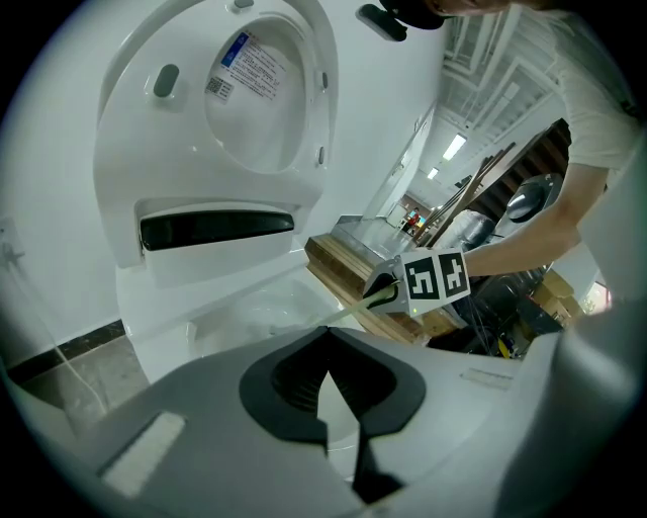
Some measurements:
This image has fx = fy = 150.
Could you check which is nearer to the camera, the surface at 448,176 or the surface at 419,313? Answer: The surface at 419,313.
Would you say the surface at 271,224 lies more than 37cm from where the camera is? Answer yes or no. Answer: No.
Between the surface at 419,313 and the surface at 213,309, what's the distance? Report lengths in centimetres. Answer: About 29.9cm.
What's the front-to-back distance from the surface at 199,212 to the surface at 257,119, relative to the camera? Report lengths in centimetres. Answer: About 3.3cm.
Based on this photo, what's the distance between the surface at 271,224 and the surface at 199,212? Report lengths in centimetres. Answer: About 13.5cm.
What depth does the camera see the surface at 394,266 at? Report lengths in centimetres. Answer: About 22.6cm.
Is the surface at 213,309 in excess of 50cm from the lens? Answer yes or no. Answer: No.
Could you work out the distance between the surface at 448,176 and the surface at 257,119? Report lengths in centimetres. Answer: About 453.3cm.
